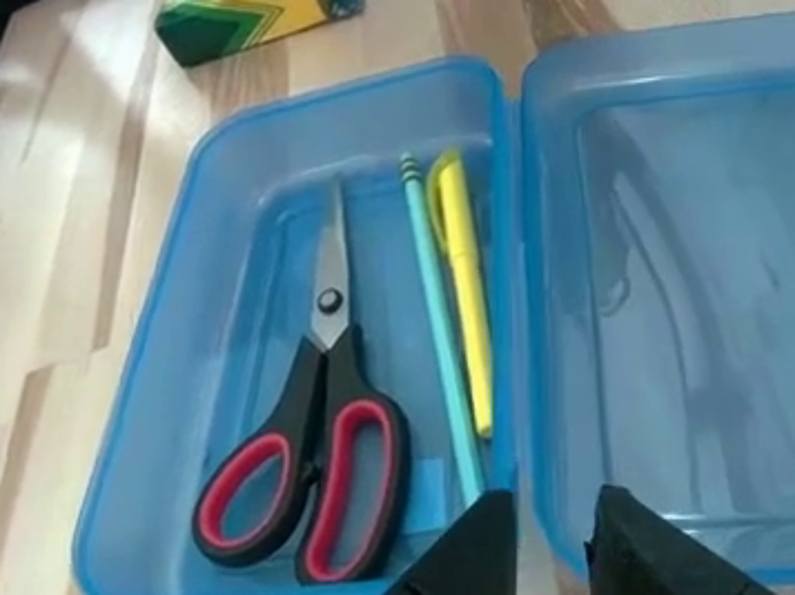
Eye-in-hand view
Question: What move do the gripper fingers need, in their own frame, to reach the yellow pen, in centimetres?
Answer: left 3 cm, up 3 cm and forward 20 cm

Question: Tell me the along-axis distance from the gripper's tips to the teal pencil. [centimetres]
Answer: 16 cm

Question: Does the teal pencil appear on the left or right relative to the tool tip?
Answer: left

